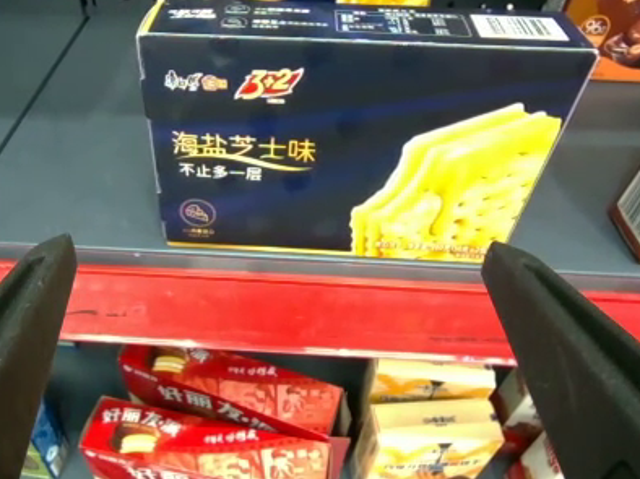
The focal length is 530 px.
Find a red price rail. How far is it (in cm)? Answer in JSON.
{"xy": [242, 301], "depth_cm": 24.7}
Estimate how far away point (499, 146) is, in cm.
19.8
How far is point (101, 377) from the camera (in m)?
0.651
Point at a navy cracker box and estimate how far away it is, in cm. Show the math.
Position in the image: (358, 122)
Endpoints: (150, 120), (556, 140)
Size in the image = sqrt((556 - 150)**2 + (140 - 120)**2) = 406 px
Actual size ~ 15.1 cm
Depth = focal length * actual size / size in the image = 530 * 15.1 / 406 = 19.7 cm
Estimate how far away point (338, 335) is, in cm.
25.0
